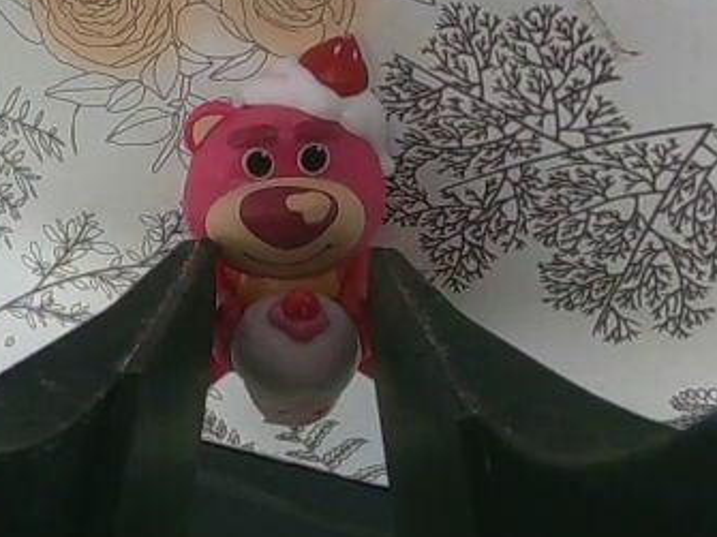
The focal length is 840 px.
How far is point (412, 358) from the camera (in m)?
0.093
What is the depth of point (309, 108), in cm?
14.0
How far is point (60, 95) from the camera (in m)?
0.187
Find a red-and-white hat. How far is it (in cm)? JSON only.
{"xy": [324, 82], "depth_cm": 14.3}
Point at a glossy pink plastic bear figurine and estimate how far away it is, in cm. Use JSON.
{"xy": [292, 165], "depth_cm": 13.6}
